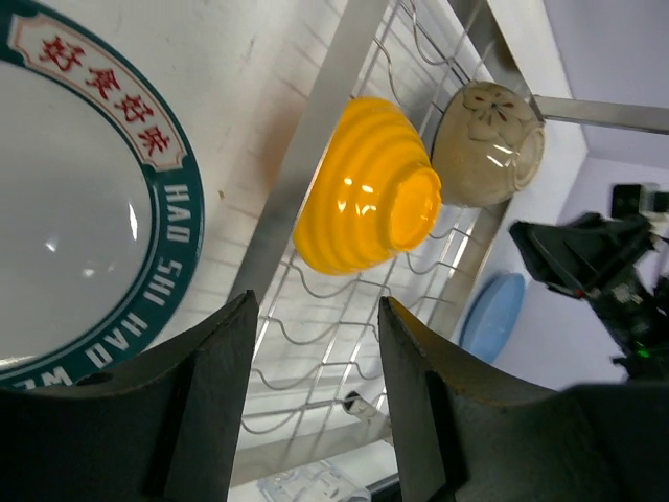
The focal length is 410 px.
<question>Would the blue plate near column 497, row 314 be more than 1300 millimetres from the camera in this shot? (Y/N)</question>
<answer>N</answer>
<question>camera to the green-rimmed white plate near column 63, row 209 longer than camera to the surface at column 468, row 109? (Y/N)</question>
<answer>N</answer>
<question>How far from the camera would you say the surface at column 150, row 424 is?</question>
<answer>about 66 millimetres</answer>
